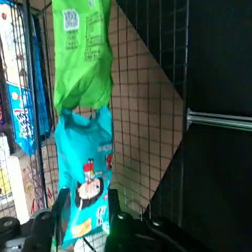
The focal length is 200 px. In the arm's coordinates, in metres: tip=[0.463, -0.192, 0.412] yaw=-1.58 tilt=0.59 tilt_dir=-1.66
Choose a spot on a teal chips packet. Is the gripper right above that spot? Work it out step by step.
Teal chips packet: pixel (85, 173)
Spot straight below the gripper: (80, 189)
Offset right in the picture ≈ 0.004 m
Offset up in the picture ≈ 0.014 m
Picture right, in the arm's axes = (cos(yaw), sin(yaw)) = (cos(-1.58), sin(-1.58)) = (-0.009, -1.000)
Picture up, in the arm's axes = (-sin(yaw), cos(yaw)) = (1.000, -0.009)
Move = offset right × picture right + offset up × picture up = 0.004 × (-0.009, -1.000) + 0.014 × (1.000, -0.009) = (0.014, -0.004) m
Target = tip + move = (0.463, -0.192) + (0.014, -0.004) = (0.477, -0.196) m
Distance to move = √(0.014² + (-0.004)²) = 0.015 m
Lined up (within 0.02 m)? 0.015 < 0.02, so yes
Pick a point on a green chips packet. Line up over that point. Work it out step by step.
Green chips packet: pixel (83, 52)
Spot straight below the gripper: (80, 189)
Offset right in the picture ≈ 0.008 m
Offset up in the picture ≈ 0.111 m
Picture right, in the arm's axes = (cos(yaw), sin(yaw)) = (cos(-1.58), sin(-1.58)) = (-0.009, -1.000)
Picture up, in the arm's axes = (-sin(yaw), cos(yaw)) = (1.000, -0.009)
Move = offset right × picture right + offset up × picture up = 0.008 × (-0.009, -1.000) + 0.111 × (1.000, -0.009) = (0.111, -0.009) m
Target = tip + move = (0.463, -0.192) + (0.111, -0.009) = (0.574, -0.201) m
Distance to move = √(0.111² + (-0.009)²) = 0.111 m
Lined up already (within 0.02 m)? 0.111 ≥ 0.02, so no
